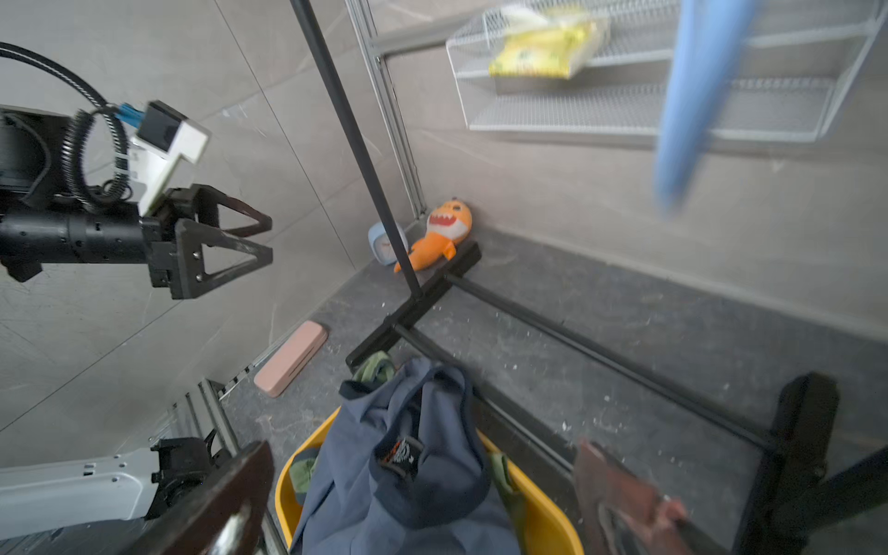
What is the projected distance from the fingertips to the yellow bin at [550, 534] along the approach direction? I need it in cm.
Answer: Still 12.8 cm.
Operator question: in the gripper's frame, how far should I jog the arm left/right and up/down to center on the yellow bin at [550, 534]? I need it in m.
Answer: Shift 0.135 m to the right and 0.303 m down.
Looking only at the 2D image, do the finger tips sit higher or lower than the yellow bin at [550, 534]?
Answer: The finger tips are higher in the 2D image.
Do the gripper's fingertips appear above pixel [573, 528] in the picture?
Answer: Yes.
